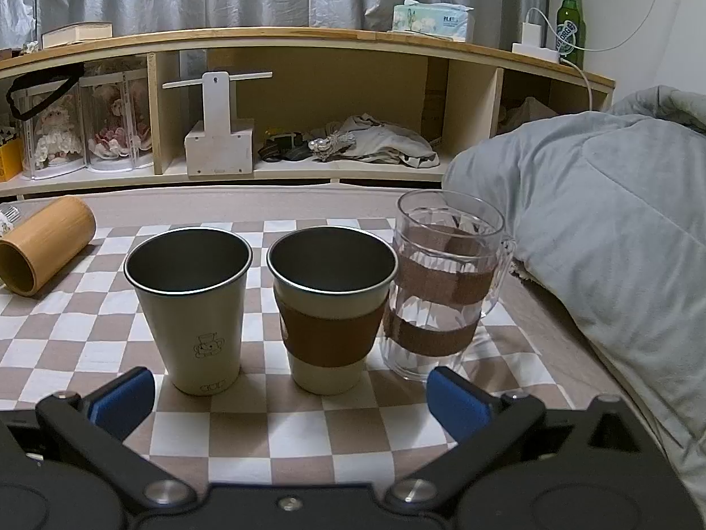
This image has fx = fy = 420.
Let's figure out how wide the plain steel tumbler is. Reply in plain English.
Answer:
Close to 7 cm.
longest dimension the plain steel tumbler
Reply in plain English.
Answer:
Looks like 12 cm.
The plain steel tumbler near (190, 309) from the brown sleeve near (331, 317), distance? Reply in plain English.
Answer:
Roughly 8 cm.
Who's farther from the camera here, the plain steel tumbler or the grey duvet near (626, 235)? Reply in plain English.
Answer:
The grey duvet.
